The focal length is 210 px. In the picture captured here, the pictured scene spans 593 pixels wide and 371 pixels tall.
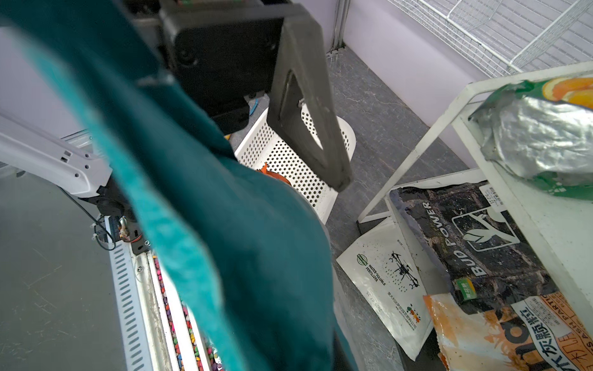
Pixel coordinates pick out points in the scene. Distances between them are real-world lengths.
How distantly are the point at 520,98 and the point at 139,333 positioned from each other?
0.610 m

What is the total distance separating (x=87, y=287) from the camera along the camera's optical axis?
438 millimetres

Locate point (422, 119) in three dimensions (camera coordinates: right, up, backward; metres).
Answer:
(0.362, 0.177, -0.610)

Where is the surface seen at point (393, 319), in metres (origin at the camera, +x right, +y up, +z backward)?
(0.179, -0.230, -0.396)

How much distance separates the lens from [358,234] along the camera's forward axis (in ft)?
1.621

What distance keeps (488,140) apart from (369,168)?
0.405 m

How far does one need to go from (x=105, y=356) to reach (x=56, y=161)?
335 mm

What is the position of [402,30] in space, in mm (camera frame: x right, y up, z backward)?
(283, 387, -564)

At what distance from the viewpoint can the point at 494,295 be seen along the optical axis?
240 millimetres

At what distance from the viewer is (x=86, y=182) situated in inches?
13.03

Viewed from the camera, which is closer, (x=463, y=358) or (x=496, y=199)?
(x=463, y=358)

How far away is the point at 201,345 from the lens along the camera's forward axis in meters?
0.402

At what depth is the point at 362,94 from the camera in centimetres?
66.9

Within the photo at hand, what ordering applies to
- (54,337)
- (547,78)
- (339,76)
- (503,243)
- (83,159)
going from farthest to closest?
(339,76), (54,337), (83,159), (503,243), (547,78)

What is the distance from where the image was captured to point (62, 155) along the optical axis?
31.0 centimetres

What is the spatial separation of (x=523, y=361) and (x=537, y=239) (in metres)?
0.170

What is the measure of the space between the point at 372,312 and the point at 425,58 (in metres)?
0.581

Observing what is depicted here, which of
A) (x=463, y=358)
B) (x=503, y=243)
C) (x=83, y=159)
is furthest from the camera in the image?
(x=83, y=159)

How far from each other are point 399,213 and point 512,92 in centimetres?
21.3

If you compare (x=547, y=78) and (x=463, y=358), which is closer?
(x=547, y=78)

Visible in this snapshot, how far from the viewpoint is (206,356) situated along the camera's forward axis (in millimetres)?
395

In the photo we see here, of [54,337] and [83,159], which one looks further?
[54,337]

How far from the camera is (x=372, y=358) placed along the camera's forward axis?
0.401 m
